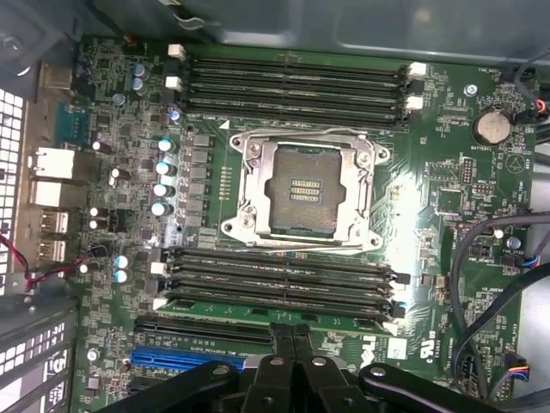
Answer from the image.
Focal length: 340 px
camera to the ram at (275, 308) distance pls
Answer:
~0.21 m
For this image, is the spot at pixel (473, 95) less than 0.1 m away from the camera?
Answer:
no
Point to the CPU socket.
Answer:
(302, 192)
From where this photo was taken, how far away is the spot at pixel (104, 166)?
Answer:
~0.22 m
